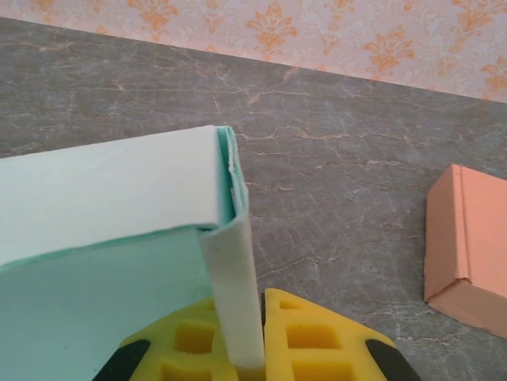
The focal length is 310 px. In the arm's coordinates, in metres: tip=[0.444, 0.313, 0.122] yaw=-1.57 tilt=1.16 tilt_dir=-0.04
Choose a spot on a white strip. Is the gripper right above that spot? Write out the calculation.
White strip: pixel (234, 294)
Spot straight below the gripper: (242, 370)
Error right in the picture: about -0.007 m
Error up in the picture: about -0.013 m, after correcting for the viewing angle (in raw pixels, the point is above the landing spot)
Picture right, in the arm's axes = (cos(yaw), sin(yaw)) = (cos(-1.57), sin(-1.57)) = (0.001, -1.000)
Picture up, in the arm's axes = (-sin(yaw), cos(yaw)) = (1.000, 0.001)
Move = error right * picture right + error up * picture up = -0.007 * (0.001, -1.000) + (-0.013) * (1.000, 0.001) = (-0.013, 0.007) m
New position = tip + move = (0.444, 0.313) + (-0.013, 0.007) = (0.431, 0.320) m
Length of the move = sqrt((-0.013)^2 + 0.007^2) = 0.015 m
Lined up (within 0.02 m)? 0.015 < 0.02, so yes
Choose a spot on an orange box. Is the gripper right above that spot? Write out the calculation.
Orange box: pixel (467, 254)
Spot straight below the gripper: (242, 370)
Error right in the picture: about 0.135 m
Error up in the picture: about 0.058 m
Picture right, in the arm's axes = (cos(yaw), sin(yaw)) = (cos(-1.57), sin(-1.57)) = (0.001, -1.000)
Picture up, in the arm's axes = (-sin(yaw), cos(yaw)) = (1.000, 0.001)
Move = error right * picture right + error up * picture up = 0.135 * (0.001, -1.000) + 0.058 * (1.000, 0.001) = (0.058, -0.135) m
New position = tip + move = (0.444, 0.313) + (0.058, -0.135) = (0.502, 0.178) m
Length of the move = sqrt(0.058^2 + (-0.135)^2) = 0.147 m
Lined up (within 0.02 m)? 0.147 >= 0.02, so no
